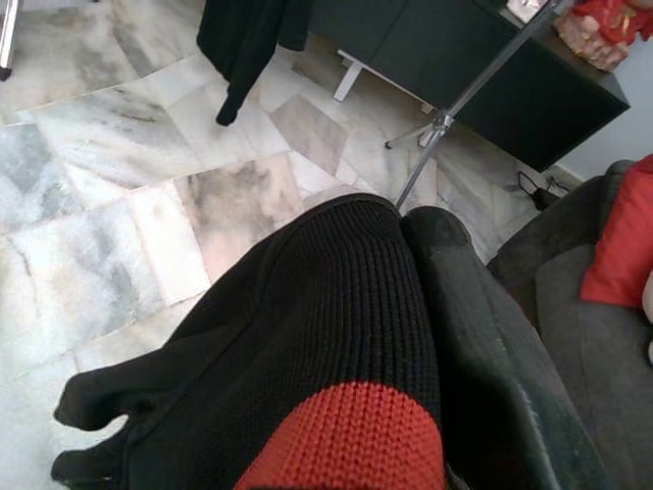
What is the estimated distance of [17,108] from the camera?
37.68 inches

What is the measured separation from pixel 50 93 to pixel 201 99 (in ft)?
1.249

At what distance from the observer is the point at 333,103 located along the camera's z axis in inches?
59.80

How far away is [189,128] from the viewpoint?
1154 mm

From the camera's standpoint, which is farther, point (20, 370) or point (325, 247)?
point (20, 370)

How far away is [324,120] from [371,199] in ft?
4.625

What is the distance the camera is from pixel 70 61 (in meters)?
1.089

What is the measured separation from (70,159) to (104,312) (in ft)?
1.259

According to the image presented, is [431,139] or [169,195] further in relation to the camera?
[431,139]

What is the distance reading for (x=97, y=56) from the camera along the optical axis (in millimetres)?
1138

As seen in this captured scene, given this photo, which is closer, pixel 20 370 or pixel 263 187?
pixel 20 370

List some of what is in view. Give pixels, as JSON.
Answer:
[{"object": "red band", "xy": [346, 440]}]

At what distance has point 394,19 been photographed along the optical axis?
122.1 cm

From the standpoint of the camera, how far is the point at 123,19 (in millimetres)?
1256

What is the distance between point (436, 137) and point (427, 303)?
1.198 metres

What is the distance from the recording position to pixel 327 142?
4.567ft

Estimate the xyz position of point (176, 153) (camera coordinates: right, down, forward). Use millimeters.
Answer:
(-394, -223, 1092)

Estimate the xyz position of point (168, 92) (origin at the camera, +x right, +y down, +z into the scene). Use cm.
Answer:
(-45.0, -41.9, 118.9)
